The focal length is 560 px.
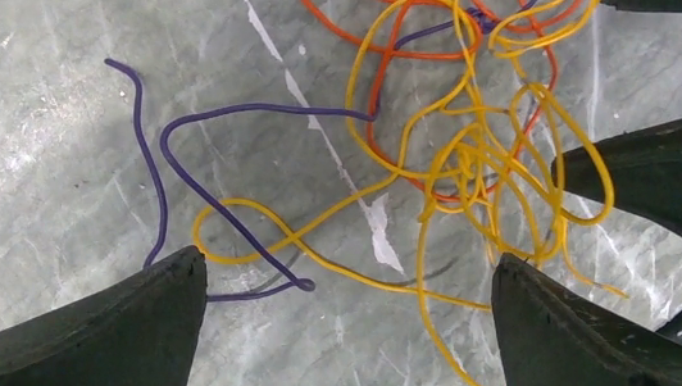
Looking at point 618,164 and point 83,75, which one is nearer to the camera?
point 618,164

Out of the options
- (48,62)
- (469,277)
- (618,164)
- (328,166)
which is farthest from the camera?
(469,277)

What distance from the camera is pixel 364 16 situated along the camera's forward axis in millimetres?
192

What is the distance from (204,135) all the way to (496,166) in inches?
4.32

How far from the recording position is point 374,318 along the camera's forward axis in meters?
0.216

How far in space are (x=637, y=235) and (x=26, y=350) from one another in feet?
0.788

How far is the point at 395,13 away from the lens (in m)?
0.194

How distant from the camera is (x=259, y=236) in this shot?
0.198m

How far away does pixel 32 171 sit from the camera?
176 mm

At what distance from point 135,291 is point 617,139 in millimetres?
117

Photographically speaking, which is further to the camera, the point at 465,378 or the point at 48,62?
the point at 465,378

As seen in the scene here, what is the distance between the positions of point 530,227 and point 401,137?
7.0 centimetres

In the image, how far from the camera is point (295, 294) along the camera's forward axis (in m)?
0.206

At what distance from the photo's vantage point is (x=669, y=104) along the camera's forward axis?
232 millimetres

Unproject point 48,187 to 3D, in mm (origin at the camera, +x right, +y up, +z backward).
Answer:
(-92, 2, -178)

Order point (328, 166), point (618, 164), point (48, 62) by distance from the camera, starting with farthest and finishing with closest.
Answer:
point (328, 166), point (48, 62), point (618, 164)

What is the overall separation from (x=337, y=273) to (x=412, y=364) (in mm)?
53

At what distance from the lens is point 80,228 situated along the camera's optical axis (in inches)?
7.18

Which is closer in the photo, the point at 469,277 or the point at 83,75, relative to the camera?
the point at 83,75

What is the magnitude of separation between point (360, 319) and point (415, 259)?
32 mm

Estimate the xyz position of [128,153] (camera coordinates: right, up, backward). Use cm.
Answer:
(-6.8, 1.3, -18.2)

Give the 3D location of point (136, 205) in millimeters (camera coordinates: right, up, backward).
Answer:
(-67, -4, -186)

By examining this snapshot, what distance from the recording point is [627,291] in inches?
9.69
